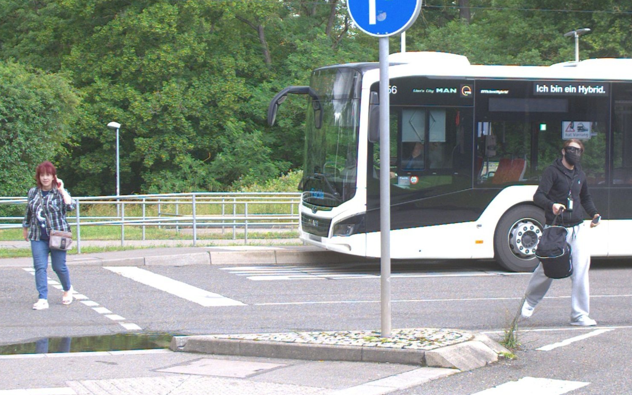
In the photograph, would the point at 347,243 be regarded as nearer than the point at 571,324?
No

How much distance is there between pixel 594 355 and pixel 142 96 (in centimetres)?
5105

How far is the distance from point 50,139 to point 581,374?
112 ft

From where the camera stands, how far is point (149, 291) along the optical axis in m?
17.2

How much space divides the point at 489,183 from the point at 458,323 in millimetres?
6107

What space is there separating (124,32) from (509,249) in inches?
1793

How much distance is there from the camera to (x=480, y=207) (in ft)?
65.5

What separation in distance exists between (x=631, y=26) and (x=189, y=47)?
21454 mm

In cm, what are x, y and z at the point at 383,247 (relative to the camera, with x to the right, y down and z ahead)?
(91, 68, 1966)

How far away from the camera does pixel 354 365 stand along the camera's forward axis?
10.9 metres

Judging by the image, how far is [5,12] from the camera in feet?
253

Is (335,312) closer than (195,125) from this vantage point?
Yes

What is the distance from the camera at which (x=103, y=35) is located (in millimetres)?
66778

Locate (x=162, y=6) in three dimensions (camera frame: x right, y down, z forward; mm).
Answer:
(-6932, -8576, 65772)

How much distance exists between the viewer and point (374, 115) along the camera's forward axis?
19.5 m

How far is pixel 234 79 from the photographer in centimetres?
6240

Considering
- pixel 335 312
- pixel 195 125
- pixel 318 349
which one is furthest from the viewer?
pixel 195 125

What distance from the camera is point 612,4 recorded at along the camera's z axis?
5068 centimetres

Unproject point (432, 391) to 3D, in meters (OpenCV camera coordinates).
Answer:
(0.79, 1.31, 9.87)

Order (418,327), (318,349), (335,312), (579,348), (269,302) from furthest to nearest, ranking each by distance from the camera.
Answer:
1. (269,302)
2. (335,312)
3. (418,327)
4. (579,348)
5. (318,349)

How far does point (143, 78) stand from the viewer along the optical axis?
6376 centimetres

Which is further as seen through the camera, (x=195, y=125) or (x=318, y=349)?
(x=195, y=125)

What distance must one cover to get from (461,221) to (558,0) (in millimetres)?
30800
